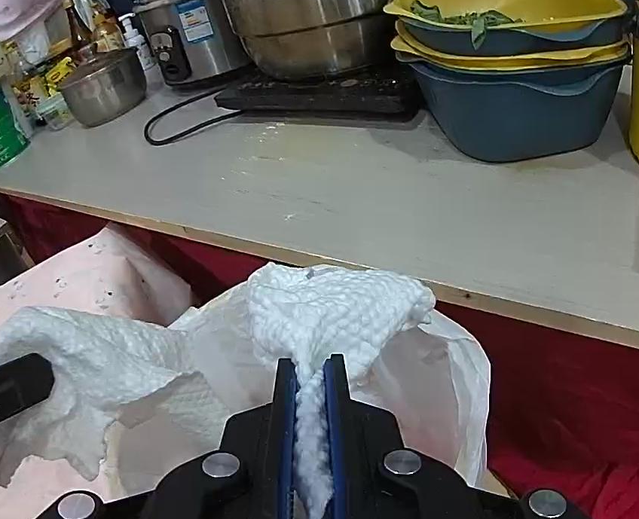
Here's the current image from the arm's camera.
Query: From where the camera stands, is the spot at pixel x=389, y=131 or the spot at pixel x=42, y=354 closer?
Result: the spot at pixel x=42, y=354
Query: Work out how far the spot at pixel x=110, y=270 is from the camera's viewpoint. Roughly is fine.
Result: 48 centimetres
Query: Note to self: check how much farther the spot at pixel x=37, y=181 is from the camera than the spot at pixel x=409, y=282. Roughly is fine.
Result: 55 centimetres
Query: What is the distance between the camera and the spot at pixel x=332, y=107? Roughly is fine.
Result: 52 centimetres
